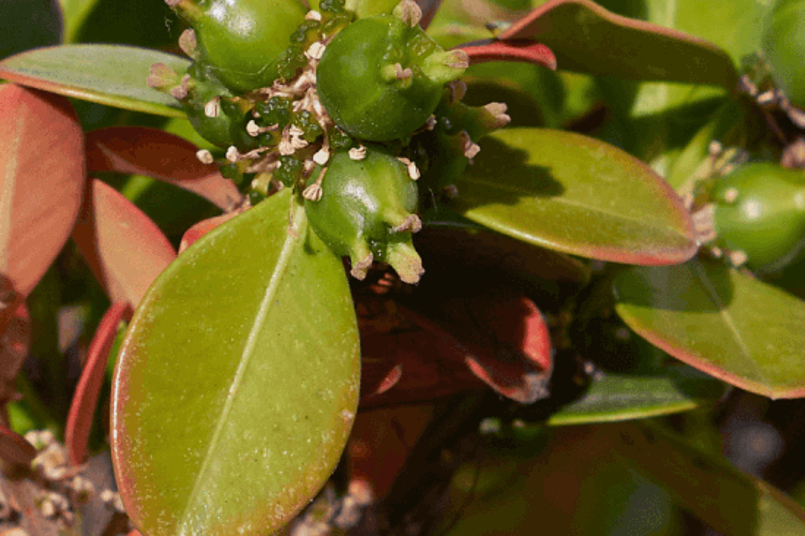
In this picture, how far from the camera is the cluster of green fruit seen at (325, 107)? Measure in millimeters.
It's 116 millimeters away.
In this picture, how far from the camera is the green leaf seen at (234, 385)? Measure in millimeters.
It's 117 millimeters away.
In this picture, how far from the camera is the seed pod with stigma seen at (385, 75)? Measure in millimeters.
It's 111 millimeters away.
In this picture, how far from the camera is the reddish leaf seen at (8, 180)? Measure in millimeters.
It's 131 millimeters away.
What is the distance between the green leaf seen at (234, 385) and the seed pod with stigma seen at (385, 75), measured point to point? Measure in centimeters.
I get 2.1 centimeters.
